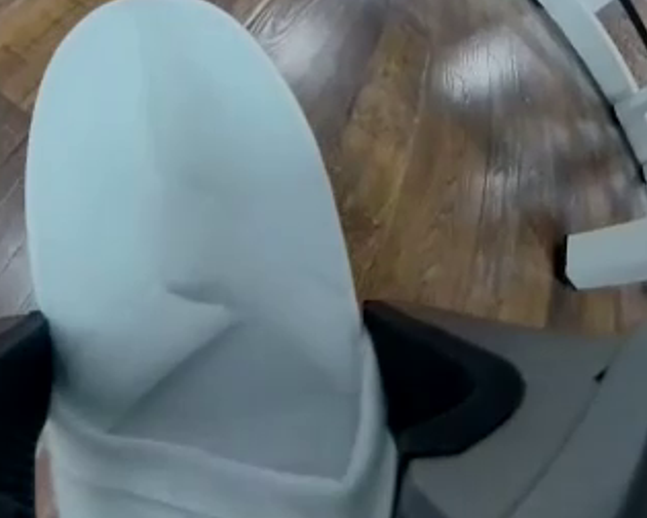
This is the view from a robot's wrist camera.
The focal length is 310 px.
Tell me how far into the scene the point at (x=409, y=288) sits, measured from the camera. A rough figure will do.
About 25 cm
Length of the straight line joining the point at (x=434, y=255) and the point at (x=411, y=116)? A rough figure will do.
About 12 cm
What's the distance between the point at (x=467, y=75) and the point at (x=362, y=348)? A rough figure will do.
About 36 cm
